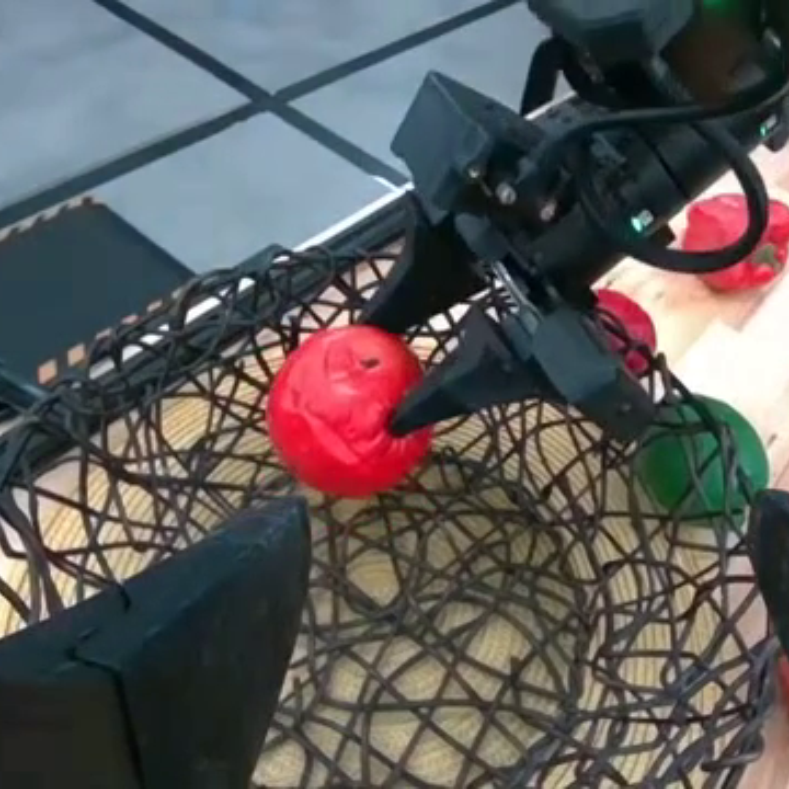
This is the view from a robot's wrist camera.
will need to grip the small red fruit at pixel <349, 373>, how wide is it
Answer in inches.
2.3
Figure out whether the red pepper at pixel <717, 218> or the small red fruit at pixel <349, 373> is nearer the camera.
small red fruit
